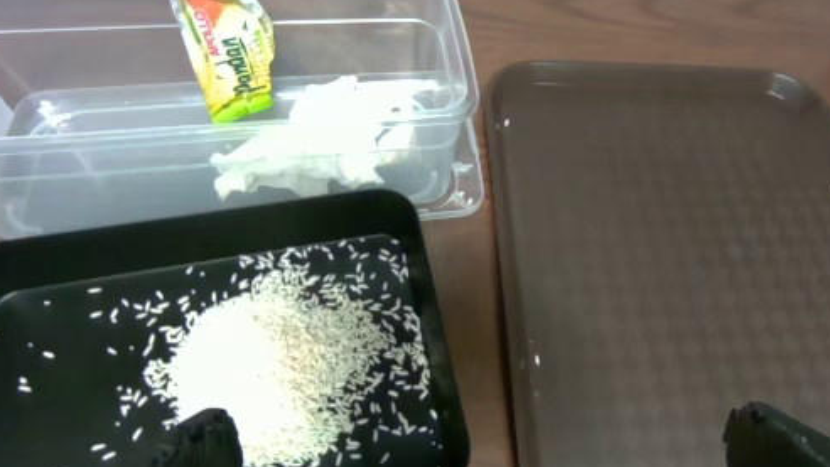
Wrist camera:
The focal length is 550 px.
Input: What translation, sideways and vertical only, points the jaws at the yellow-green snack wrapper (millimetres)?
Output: 170 to the left / 40 up
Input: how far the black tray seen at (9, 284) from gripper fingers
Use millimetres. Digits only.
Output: 366
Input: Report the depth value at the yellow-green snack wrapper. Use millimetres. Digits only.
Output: 364
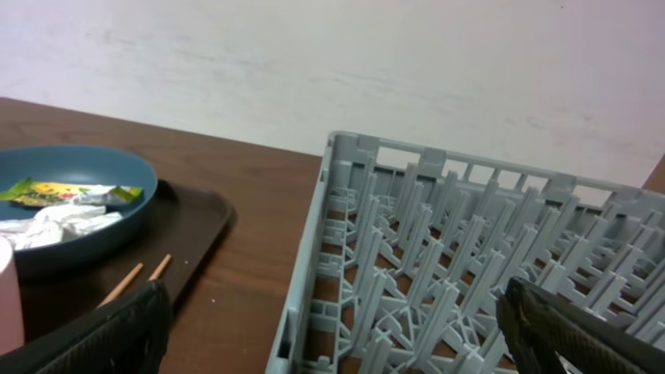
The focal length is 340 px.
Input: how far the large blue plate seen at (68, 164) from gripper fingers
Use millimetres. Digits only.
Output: 438
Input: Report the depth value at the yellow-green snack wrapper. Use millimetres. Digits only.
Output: 356
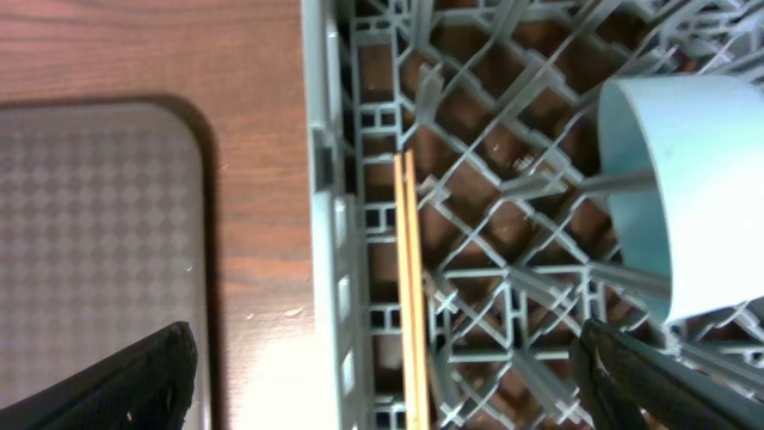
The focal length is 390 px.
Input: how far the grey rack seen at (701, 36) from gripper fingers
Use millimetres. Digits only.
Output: 298
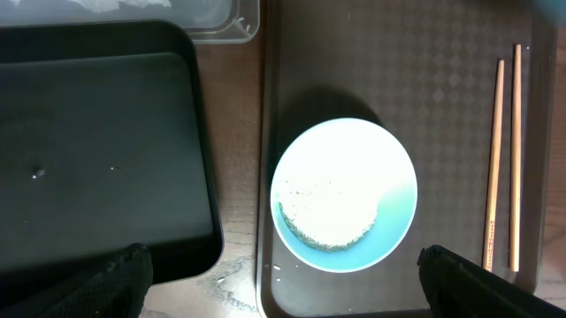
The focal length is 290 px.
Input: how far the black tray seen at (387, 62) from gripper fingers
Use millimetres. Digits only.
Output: 242
